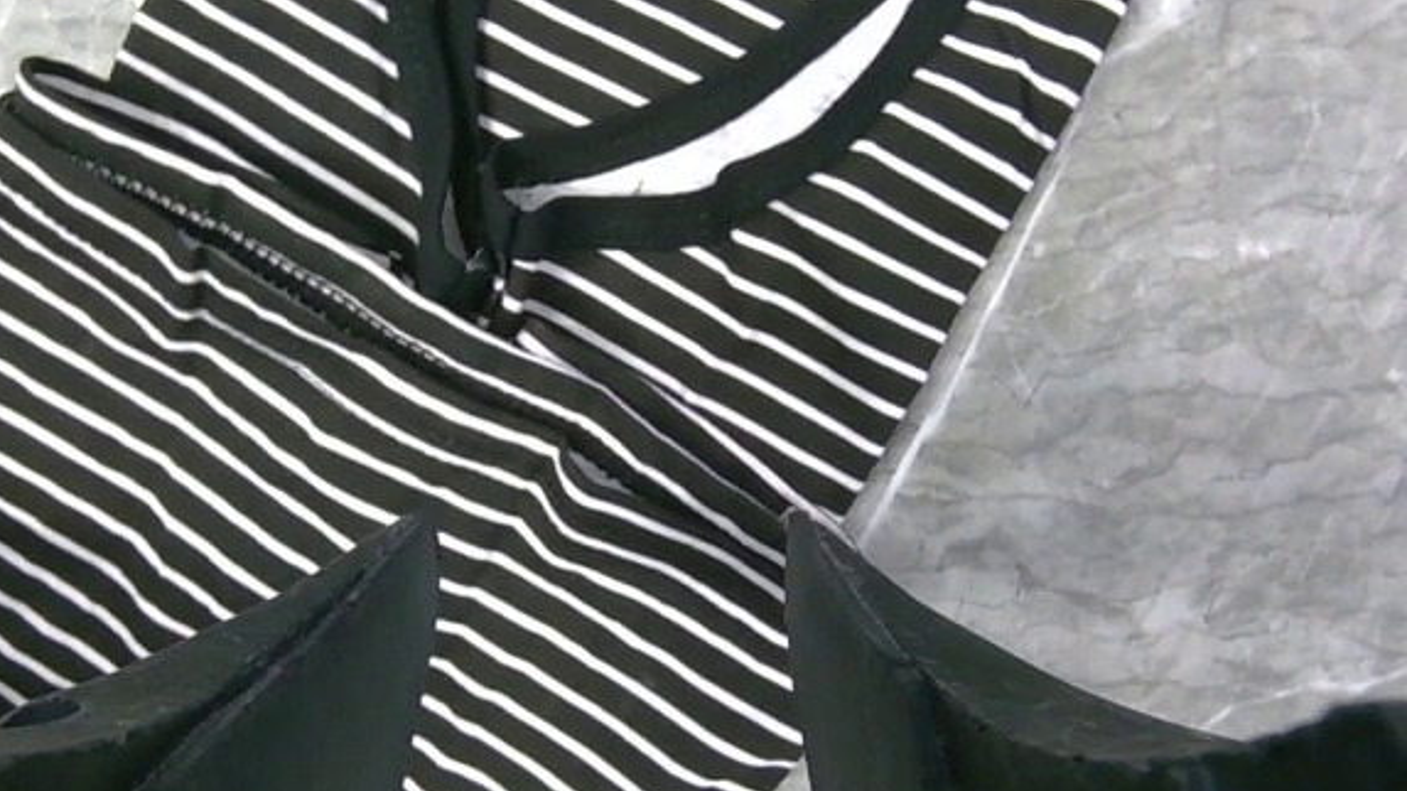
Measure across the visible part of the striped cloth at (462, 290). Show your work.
True size ≈ 20.2 cm
Edges: (11, 92), (868, 468)
Size in pixels = √((868 − 11)² + (468 − 92)²) = 936 px
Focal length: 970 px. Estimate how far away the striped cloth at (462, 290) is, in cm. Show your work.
Distance = focal length × true size / size in pixels = 970 × 20.2 / 936 = 20.9 cm
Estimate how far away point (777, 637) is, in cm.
21.1
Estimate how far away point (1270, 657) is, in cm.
22.0
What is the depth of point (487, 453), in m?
0.210
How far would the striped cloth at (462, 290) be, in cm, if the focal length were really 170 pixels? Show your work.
Distance = focal length × true size / size in pixels = 170 × 20.2 / 936 = 3.7 cm
